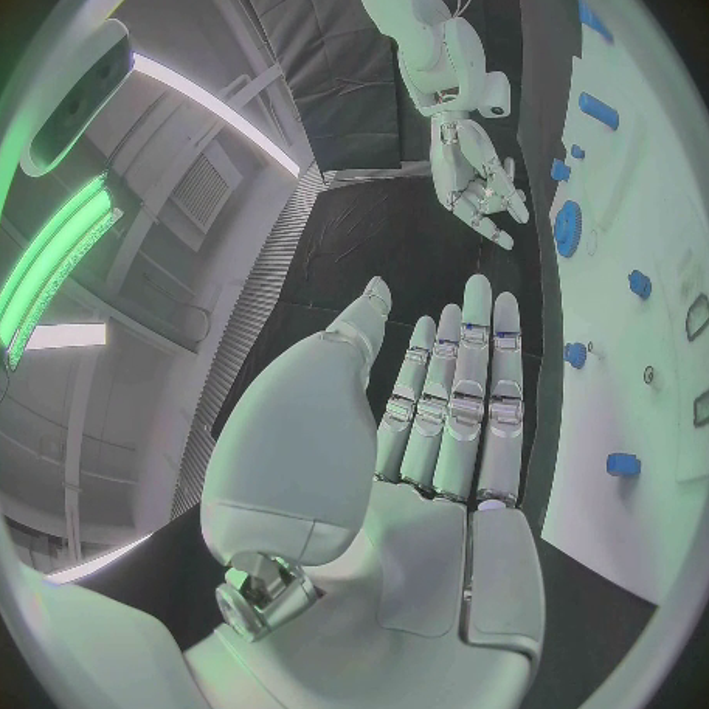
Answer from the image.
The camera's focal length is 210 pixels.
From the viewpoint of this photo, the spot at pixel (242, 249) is 1678 millimeters away.
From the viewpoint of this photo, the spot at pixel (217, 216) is 1629 millimeters away.
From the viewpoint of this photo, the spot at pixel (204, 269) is 1569 millimeters away.
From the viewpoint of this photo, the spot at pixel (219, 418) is 1052 millimeters away.
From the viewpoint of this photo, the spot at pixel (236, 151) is 1593 millimeters away.
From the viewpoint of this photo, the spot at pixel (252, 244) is 1695 millimeters away.
